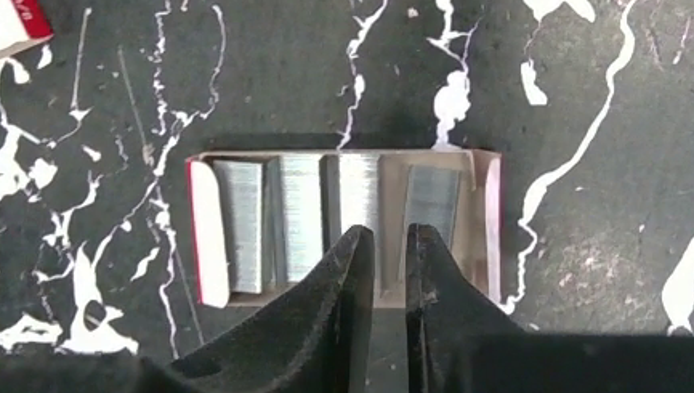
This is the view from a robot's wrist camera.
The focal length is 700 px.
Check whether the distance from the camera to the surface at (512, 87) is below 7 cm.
No.

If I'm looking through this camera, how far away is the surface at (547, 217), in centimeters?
17.1 cm.

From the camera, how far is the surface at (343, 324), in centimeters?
11.4 cm.

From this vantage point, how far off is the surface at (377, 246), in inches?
7.0 in.

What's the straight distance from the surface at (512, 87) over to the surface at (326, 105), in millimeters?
46 mm.

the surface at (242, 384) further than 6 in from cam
No.

